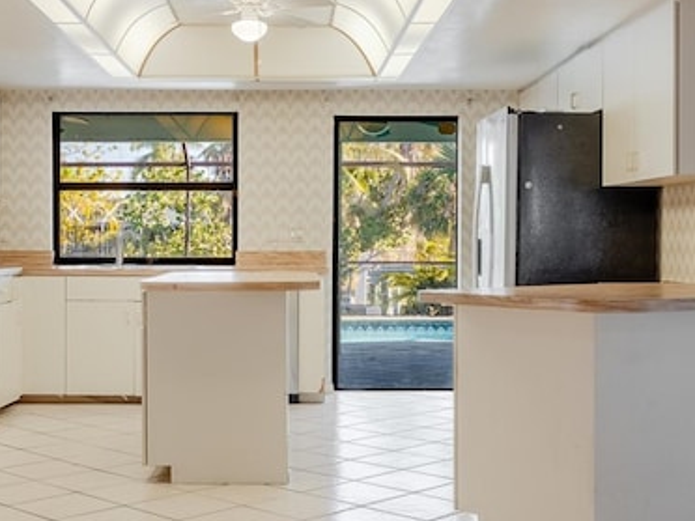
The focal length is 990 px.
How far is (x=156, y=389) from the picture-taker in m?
4.26

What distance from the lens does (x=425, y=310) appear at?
9.88m

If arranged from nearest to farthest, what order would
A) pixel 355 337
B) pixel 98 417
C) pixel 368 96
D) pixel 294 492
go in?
pixel 294 492 → pixel 98 417 → pixel 368 96 → pixel 355 337

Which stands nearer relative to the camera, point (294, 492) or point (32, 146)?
point (294, 492)

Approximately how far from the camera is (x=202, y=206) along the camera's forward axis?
7151 mm

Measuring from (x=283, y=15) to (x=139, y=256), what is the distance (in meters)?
2.10

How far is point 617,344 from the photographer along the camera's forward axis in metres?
3.25

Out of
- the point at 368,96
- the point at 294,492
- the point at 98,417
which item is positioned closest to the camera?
the point at 294,492

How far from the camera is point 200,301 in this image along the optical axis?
4.22 metres

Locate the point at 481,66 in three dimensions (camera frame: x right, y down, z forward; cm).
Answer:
(80, -118, 600)

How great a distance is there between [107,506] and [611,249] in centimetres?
290

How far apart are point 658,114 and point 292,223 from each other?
10.3ft

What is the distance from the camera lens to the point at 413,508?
3898 millimetres

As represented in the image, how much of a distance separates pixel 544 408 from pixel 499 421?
202 millimetres

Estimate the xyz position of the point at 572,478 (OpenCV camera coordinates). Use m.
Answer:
(0.73, 0.71, 3.26)

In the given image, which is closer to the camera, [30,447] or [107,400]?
[30,447]

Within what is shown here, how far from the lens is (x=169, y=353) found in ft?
13.9

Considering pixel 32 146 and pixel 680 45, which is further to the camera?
pixel 32 146

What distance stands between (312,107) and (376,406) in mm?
2168

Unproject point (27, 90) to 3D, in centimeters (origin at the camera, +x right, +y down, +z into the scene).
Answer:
(-227, -120, 685)

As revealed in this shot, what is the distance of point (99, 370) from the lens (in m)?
6.42

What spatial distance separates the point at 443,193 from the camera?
8085mm

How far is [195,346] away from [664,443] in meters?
1.93
